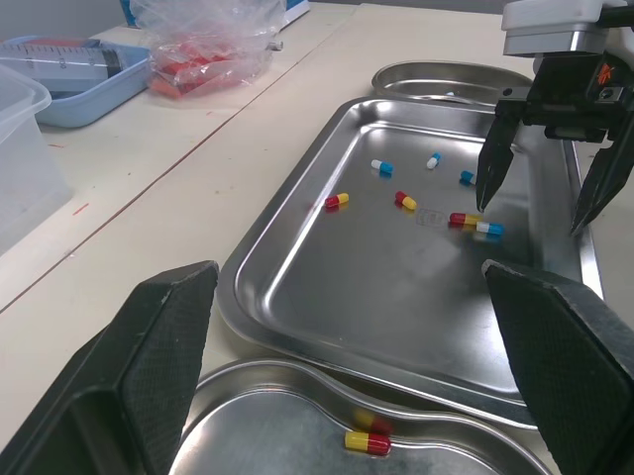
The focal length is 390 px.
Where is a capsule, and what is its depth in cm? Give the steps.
Location: (374, 444)
Endpoints: (345, 440), (390, 446)
Span in the image = sqrt((390 - 345)**2 + (446 - 440)**2) = 45 px
True span ~ 2.0 cm
Distance from the camera = focal length * true span / span in the image = 390 * 2.0 / 45 = 17.3 cm
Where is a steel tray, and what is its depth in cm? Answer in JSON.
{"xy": [369, 289], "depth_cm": 24.5}
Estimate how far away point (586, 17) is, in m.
0.179
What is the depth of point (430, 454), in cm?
17.2
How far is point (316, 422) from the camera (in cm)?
18.5
